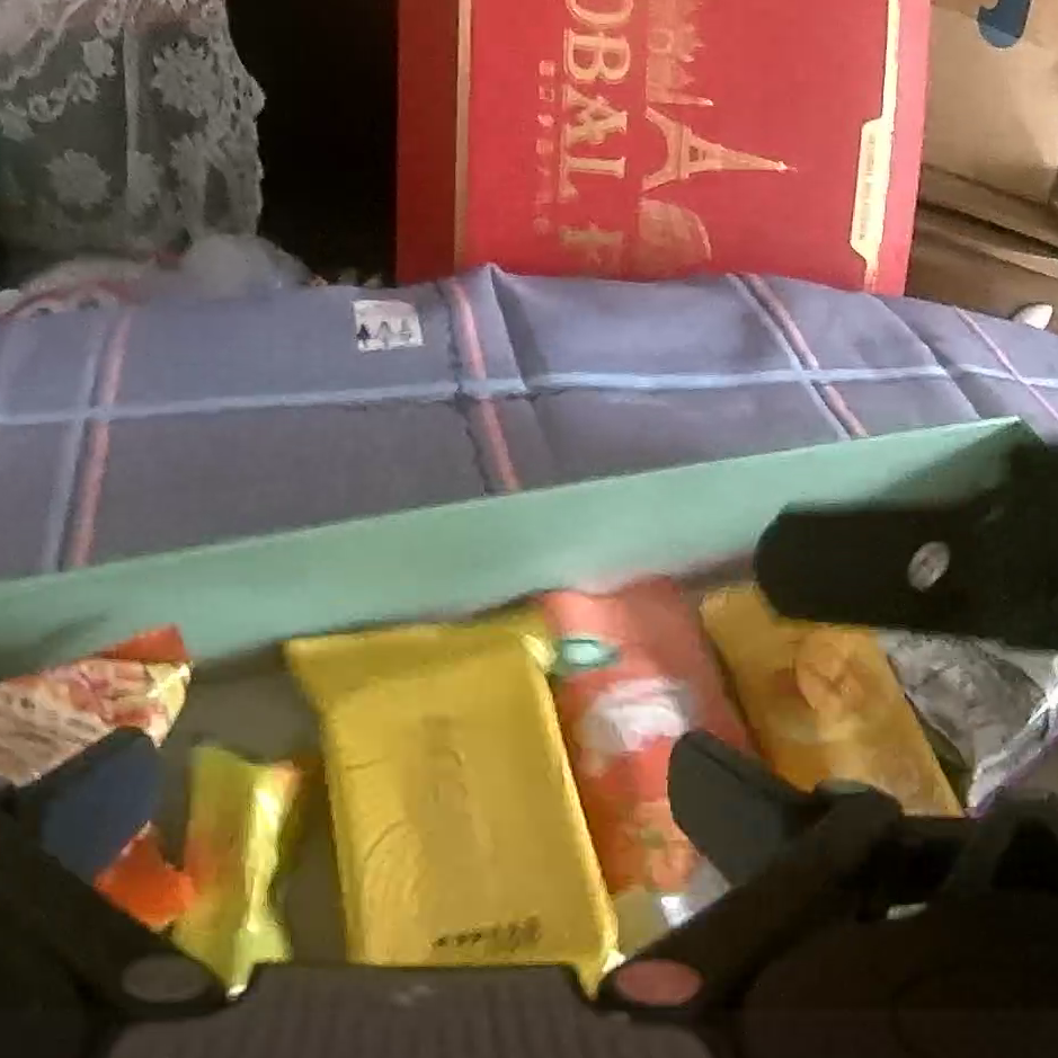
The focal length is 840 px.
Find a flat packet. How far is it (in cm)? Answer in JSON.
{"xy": [458, 791], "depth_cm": 19.3}
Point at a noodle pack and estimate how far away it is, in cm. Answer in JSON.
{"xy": [41, 723], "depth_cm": 16.4}
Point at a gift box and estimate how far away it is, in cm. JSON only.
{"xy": [660, 36], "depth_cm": 40.8}
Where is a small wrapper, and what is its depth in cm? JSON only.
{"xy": [238, 847], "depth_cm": 17.9}
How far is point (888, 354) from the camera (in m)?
0.364
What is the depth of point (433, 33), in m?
0.424
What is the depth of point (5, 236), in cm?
84.4
